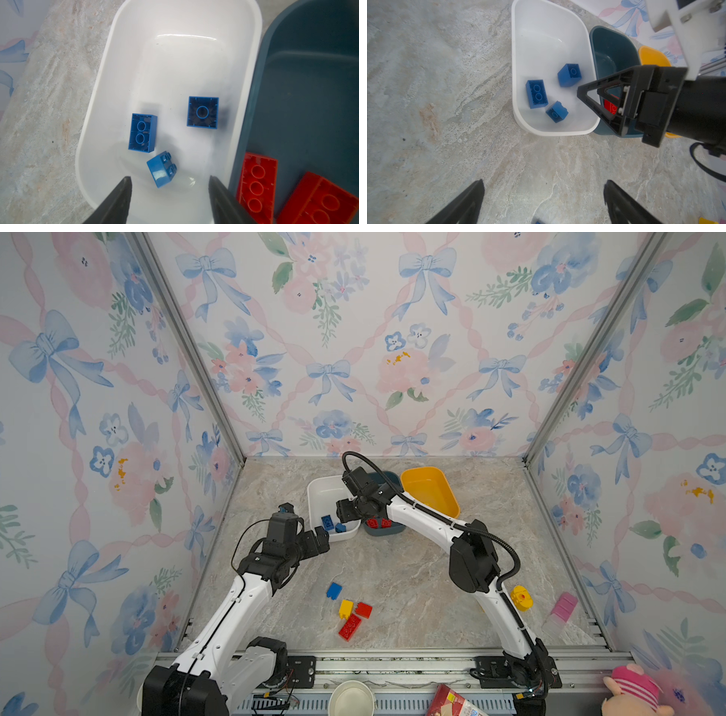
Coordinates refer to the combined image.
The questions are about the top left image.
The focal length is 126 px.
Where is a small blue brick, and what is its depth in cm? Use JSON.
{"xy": [162, 169], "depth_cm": 15.1}
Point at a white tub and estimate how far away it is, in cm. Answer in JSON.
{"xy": [184, 67], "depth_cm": 19.0}
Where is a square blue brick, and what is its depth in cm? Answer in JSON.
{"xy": [202, 112], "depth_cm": 14.0}
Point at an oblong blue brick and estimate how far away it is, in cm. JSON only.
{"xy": [142, 135], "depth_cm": 17.9}
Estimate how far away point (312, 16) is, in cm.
11.2
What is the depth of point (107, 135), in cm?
18.1
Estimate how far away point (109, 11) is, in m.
0.25
